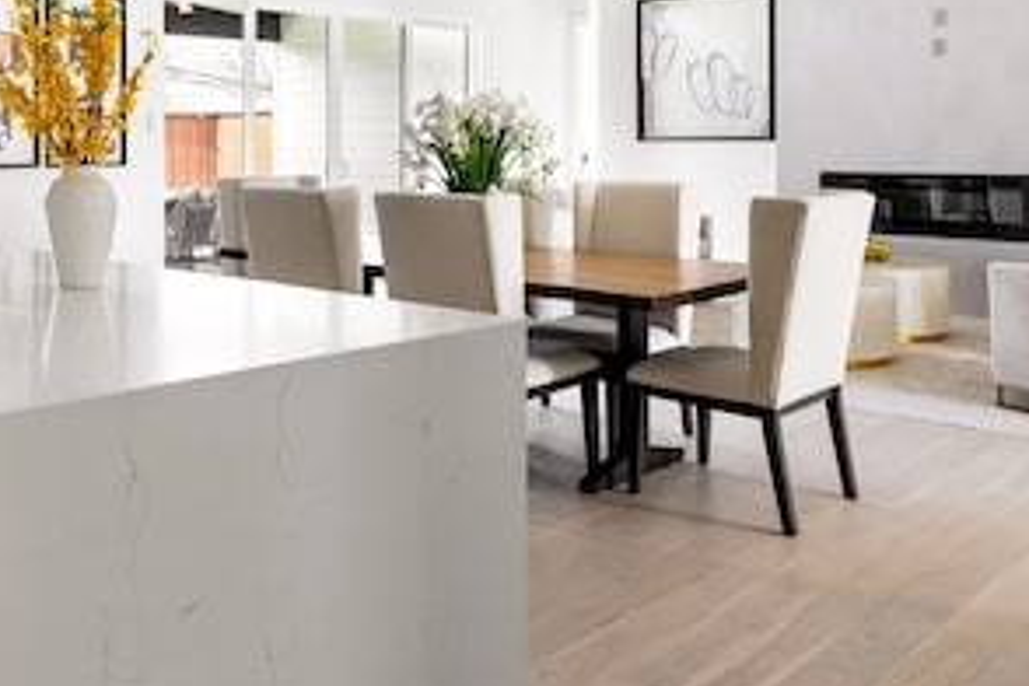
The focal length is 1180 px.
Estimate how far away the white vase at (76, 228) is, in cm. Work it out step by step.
Edges: (80, 165), (80, 290)
Real size ≈ 24.4 cm
Size in pixels = 290 - 165 = 125 px
Depth = focal length * real size / size in pixels = 1180 * 24.4 / 125 = 230.3 cm
